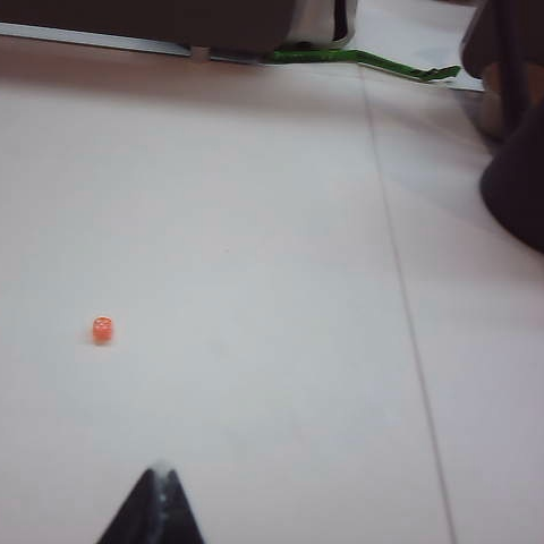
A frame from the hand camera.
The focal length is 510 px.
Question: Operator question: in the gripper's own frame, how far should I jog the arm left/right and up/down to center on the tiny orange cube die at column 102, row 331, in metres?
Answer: 0.068 metres to the left / 0.139 metres down

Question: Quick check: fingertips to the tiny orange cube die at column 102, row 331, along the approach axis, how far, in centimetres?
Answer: 21.6 centimetres

